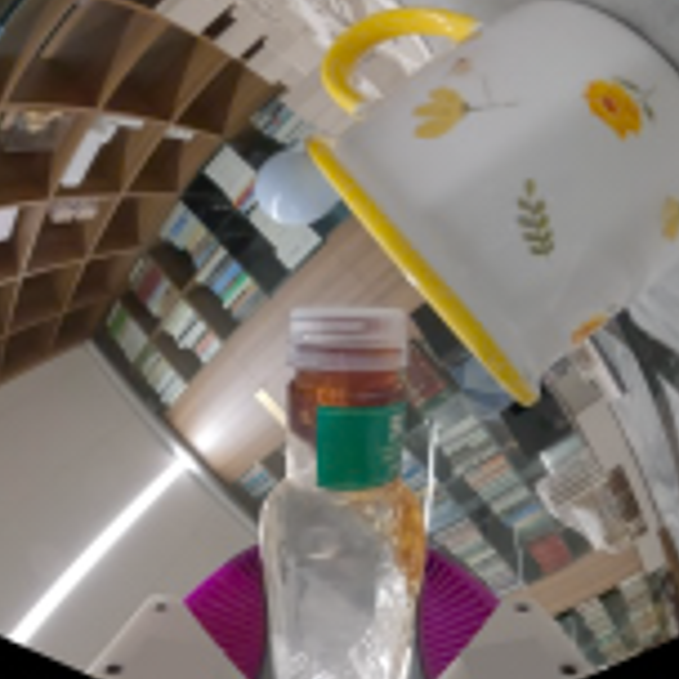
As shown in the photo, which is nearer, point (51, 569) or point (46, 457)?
point (51, 569)

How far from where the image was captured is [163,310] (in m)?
2.599

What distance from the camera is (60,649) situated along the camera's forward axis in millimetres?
1206

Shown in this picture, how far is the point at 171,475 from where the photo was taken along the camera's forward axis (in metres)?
2.768

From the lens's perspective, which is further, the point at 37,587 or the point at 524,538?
the point at 524,538

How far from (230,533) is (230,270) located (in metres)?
2.055

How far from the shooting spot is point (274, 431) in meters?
2.637

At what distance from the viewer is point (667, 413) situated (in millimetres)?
256

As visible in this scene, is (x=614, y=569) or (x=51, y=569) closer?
(x=51, y=569)

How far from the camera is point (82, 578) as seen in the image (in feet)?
5.521

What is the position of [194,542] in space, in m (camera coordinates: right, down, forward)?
(-1.108, 1.495, 2.509)

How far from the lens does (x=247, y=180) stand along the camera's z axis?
2.207 m

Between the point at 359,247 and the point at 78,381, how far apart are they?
93.45 inches

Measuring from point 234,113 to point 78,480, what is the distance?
2613 millimetres

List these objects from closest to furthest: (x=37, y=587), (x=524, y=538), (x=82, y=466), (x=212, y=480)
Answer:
(x=37, y=587) → (x=82, y=466) → (x=524, y=538) → (x=212, y=480)

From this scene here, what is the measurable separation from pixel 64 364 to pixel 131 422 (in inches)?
30.05

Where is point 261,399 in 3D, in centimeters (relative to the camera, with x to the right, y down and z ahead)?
(-53.0, 39.9, 259.2)

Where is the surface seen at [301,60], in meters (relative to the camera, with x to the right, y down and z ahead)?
(-0.057, -0.438, 0.484)

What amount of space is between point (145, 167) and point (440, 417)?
2526mm

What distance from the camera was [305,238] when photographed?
2.226 meters

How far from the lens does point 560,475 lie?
2.643ft

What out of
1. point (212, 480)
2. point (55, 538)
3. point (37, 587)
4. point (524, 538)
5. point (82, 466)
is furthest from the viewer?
point (212, 480)

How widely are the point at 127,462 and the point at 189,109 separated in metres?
2.541
